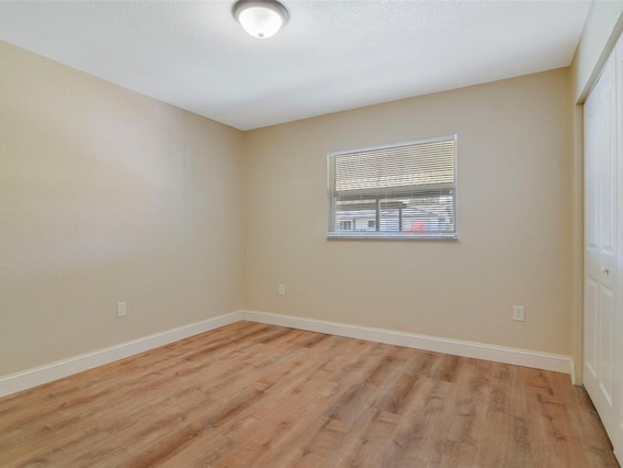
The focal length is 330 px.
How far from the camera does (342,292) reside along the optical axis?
3.58 m

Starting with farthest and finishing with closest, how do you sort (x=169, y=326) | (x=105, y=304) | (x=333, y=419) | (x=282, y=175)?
(x=282, y=175)
(x=169, y=326)
(x=105, y=304)
(x=333, y=419)

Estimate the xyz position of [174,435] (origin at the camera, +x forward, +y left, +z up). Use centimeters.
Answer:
(180, 75, -110)

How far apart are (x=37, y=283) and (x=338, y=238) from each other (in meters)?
2.61

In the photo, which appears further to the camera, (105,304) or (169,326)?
(169,326)

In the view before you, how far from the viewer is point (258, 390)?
2.32 m

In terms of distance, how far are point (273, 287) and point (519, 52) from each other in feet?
10.6

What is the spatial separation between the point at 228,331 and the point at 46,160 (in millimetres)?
2333

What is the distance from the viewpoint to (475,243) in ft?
9.59

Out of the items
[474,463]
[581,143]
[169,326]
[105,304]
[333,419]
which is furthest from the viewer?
[169,326]

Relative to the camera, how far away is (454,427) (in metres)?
1.87

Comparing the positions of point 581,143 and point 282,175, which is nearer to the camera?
point 581,143

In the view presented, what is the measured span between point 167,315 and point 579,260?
3.54 metres

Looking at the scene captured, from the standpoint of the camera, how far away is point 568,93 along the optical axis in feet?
8.47

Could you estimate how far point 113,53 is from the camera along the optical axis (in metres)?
2.39

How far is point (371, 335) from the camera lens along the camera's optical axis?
11.1 ft

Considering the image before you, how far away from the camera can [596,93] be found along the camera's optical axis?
1.99 metres

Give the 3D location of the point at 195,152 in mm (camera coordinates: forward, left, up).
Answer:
(3655, 1283, 904)

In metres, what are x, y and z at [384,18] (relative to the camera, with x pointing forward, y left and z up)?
(2.02, -0.44, 1.31)

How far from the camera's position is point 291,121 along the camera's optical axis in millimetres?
3924

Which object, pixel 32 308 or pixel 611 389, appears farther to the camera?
pixel 32 308

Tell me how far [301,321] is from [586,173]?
290cm

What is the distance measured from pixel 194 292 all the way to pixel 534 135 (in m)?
3.54
